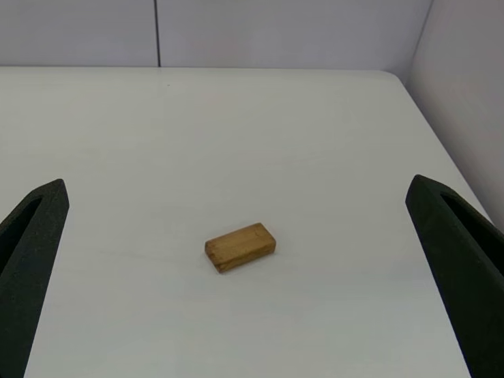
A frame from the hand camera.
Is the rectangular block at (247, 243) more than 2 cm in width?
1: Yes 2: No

1

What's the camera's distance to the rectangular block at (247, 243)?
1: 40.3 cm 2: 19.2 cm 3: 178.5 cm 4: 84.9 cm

1

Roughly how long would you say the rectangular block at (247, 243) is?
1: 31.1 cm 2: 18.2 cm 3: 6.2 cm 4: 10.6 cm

3

